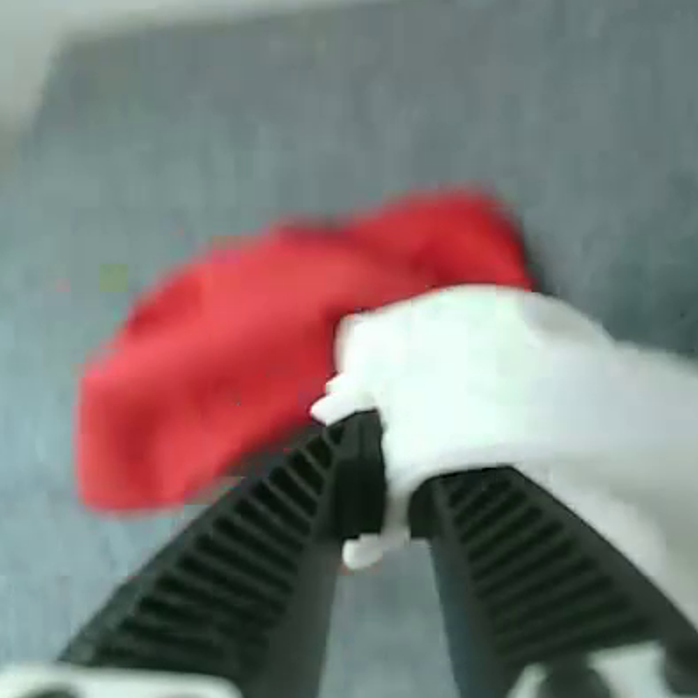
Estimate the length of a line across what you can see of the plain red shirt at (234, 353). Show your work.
Real size ≈ 19.9 cm
Endpoints: (77, 451), (489, 197)
Size in the image = √((489 - 77)² + (451 - 197)²) = 484 px
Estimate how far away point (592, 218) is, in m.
0.357
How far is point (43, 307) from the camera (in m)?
0.445
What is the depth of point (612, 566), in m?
0.093
